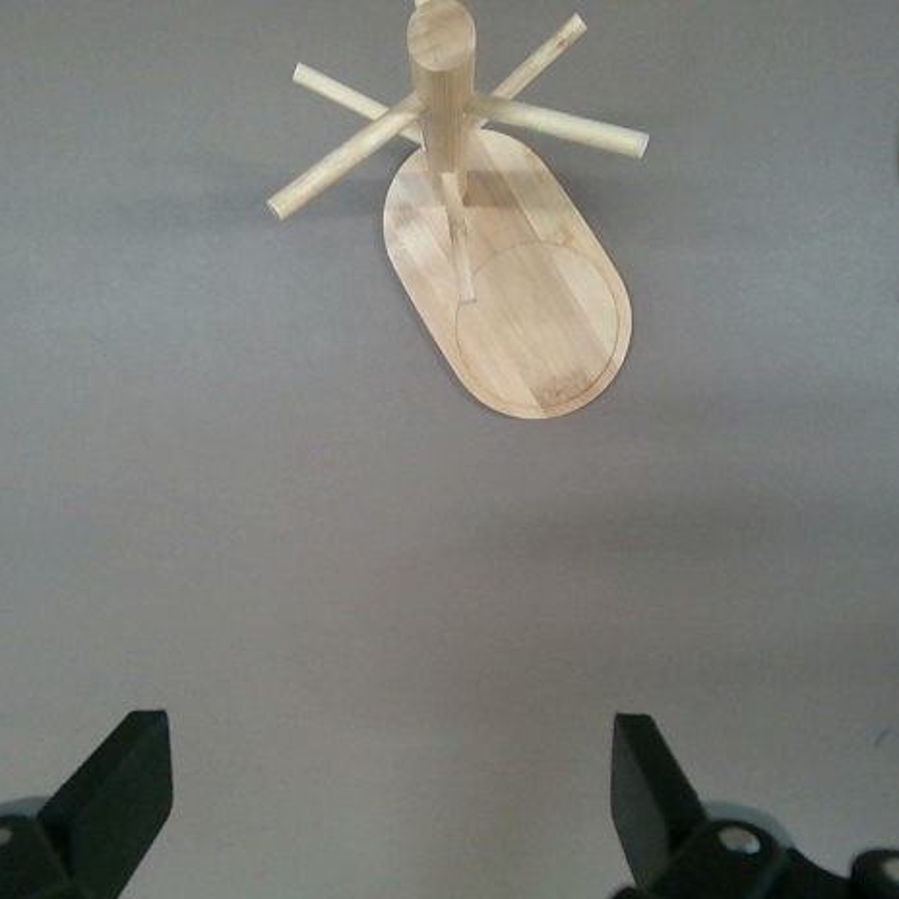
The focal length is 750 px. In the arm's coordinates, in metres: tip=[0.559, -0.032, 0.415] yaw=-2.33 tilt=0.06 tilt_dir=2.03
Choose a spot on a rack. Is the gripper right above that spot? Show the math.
Rack: at (527, 289)
Where the gripper would land: (436, 475)
Gap right in the picture ≈ 0.069 m
Gap up in the picture ≈ 0.138 m
Picture right, in the arm's axes = (cos(yaw), sin(yaw)) = (cos(-2.33), sin(-2.33)) = (-0.688, -0.725)
Picture up, in the arm's axes = (-sin(yaw), cos(yaw)) = (0.725, -0.688)
Move = gap right * picture right + gap up * picture up = 0.069 * (-0.688, -0.725) + 0.138 * (0.725, -0.688) = (0.053, -0.145) m
Target = tip + move = (0.559, -0.032) + (0.053, -0.145) = (0.612, -0.177) m
Distance to move = sqrt(0.053^2 + (-0.145)^2) = 0.154 m
Lined up (within 0.02 m)? 0.154 >= 0.02, so no
